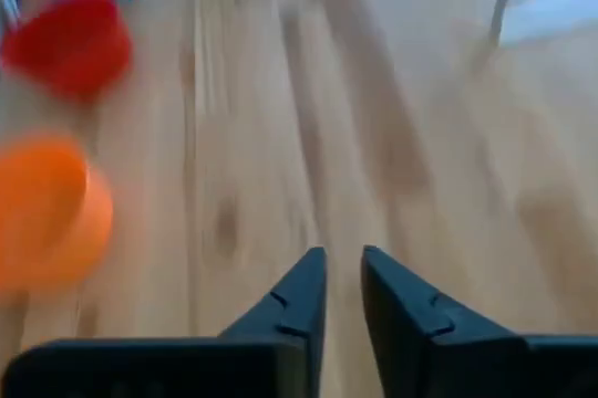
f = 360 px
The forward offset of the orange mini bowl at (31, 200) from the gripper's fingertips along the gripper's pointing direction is 18 centimeters.
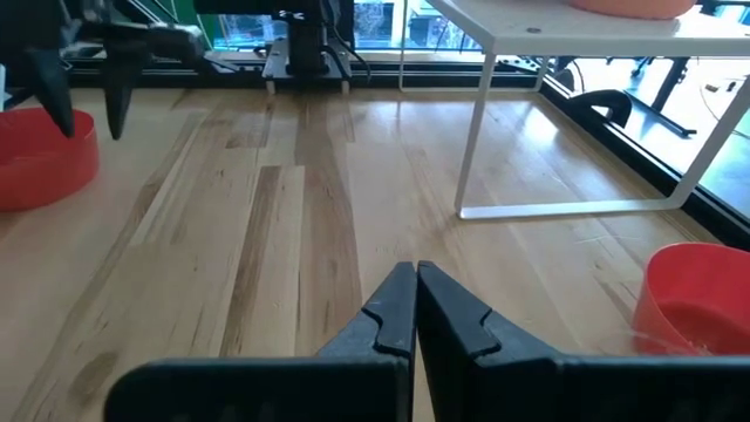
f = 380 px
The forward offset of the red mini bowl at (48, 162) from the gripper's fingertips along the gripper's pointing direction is 21 centimeters.
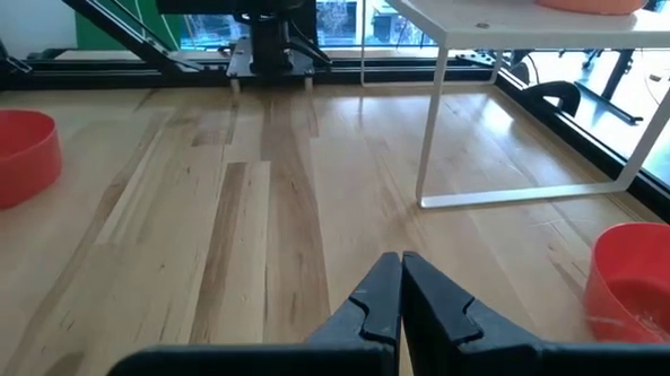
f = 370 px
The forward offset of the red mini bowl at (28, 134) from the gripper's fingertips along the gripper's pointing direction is 27 centimeters.
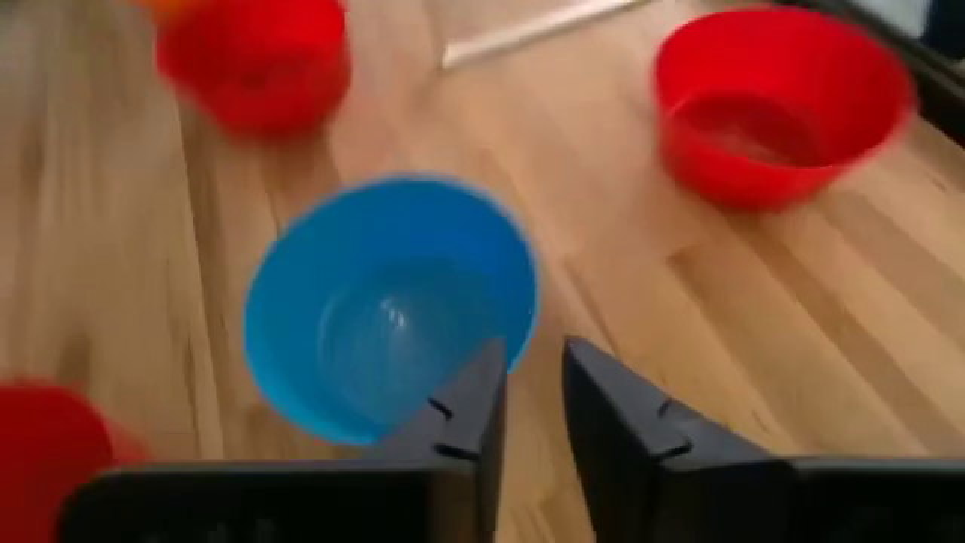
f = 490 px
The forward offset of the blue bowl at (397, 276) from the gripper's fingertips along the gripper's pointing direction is 13 centimeters.
